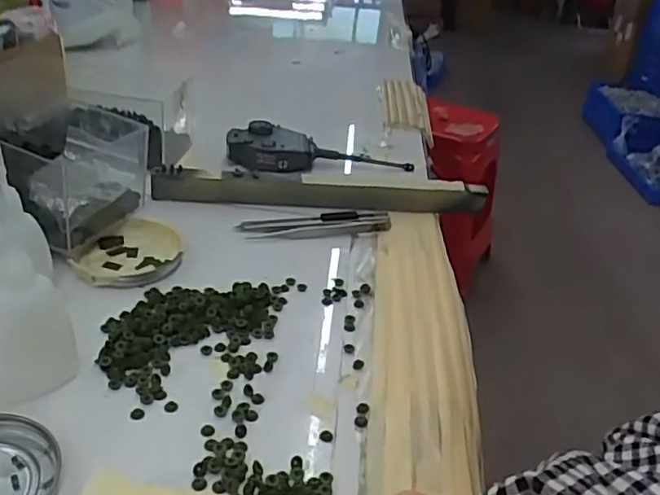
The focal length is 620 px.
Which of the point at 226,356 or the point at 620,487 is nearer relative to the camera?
the point at 620,487

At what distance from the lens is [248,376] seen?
0.366 metres

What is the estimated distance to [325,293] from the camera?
44.3 cm

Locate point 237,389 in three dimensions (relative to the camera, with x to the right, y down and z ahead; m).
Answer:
(-0.053, 0.081, 0.354)

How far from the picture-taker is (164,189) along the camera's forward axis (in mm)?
532

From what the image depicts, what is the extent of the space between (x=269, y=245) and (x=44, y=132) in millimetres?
206

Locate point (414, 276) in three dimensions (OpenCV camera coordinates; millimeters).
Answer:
(63, 22, 462)

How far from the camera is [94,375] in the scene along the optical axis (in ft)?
1.165

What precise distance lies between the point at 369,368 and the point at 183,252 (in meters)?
0.169

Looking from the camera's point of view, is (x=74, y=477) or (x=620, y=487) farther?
(x=74, y=477)

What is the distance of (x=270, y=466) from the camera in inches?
12.21

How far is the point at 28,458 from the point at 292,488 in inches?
5.09

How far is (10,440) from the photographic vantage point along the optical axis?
31.1 cm

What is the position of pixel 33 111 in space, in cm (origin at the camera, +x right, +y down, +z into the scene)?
(-28.0, -12.9, 58.4)

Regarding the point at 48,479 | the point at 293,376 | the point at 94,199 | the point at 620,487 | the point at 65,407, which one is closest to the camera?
the point at 620,487

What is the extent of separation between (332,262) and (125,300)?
0.158 m

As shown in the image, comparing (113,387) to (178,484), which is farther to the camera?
(113,387)

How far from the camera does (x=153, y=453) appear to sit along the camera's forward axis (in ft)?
1.029

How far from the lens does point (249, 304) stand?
0.417 meters

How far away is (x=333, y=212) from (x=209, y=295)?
0.535 ft

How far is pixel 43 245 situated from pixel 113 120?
0.390 ft

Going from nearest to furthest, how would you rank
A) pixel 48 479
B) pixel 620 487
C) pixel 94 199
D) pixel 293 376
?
1. pixel 620 487
2. pixel 48 479
3. pixel 293 376
4. pixel 94 199

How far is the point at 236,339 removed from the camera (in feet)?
1.286
